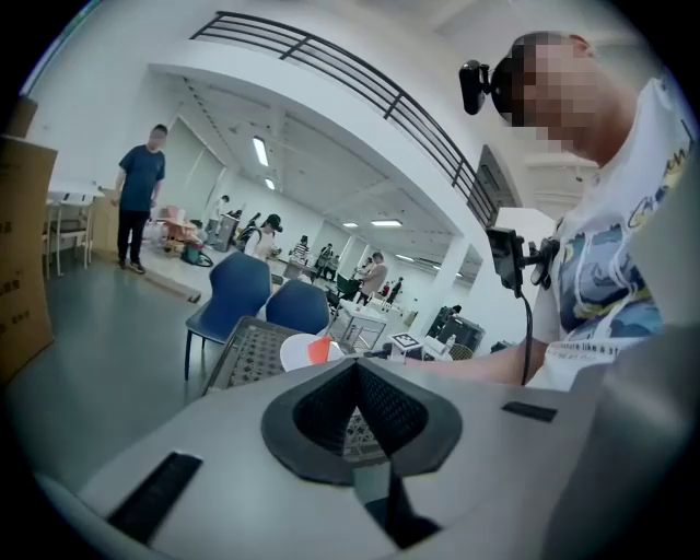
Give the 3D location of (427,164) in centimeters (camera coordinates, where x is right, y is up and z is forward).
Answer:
(104.6, 157.8, 190.6)

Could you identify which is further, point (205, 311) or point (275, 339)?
point (205, 311)

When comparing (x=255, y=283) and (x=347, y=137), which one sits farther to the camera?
(x=347, y=137)

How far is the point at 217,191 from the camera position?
4328 millimetres

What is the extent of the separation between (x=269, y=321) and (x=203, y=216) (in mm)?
6253

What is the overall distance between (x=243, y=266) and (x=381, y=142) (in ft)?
6.560

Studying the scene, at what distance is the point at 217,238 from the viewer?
4.133m

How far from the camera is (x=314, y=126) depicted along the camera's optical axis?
1840 mm

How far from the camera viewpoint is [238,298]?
1.042 meters

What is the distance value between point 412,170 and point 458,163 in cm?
135.3

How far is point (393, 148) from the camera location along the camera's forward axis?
1.703m

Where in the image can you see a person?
[141, 193]

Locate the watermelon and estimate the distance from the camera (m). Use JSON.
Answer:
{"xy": [318, 351], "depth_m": 0.333}

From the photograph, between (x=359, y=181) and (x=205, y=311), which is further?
(x=359, y=181)

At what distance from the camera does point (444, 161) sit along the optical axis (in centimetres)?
221.5

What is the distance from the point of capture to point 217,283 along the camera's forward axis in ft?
3.220

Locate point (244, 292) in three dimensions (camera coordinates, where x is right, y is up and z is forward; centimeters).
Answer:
(-76.6, -10.3, 105.7)

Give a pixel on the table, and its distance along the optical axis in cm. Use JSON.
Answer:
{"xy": [253, 353], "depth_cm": 55.4}

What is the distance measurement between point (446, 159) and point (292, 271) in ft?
13.506

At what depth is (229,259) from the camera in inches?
40.47
